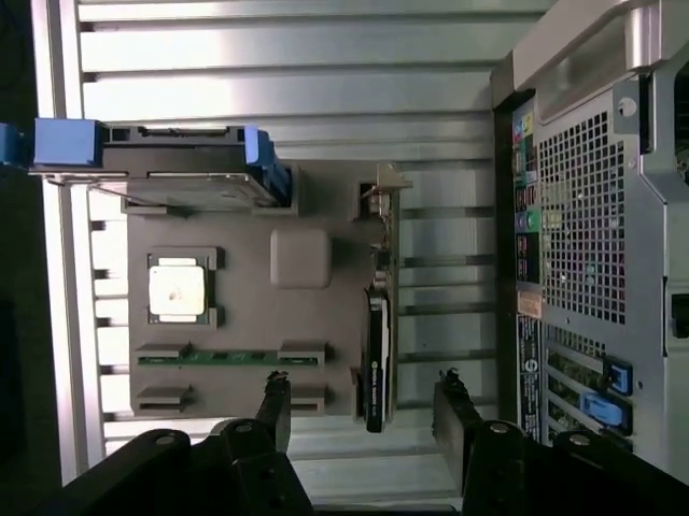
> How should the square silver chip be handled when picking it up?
Gently, by its edges
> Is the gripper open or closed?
Open
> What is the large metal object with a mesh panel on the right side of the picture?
A computer case
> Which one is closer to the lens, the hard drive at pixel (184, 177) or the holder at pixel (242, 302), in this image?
the hard drive
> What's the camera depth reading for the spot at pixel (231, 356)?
approximately 33 centimeters
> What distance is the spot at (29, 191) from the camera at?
approximately 120 centimeters
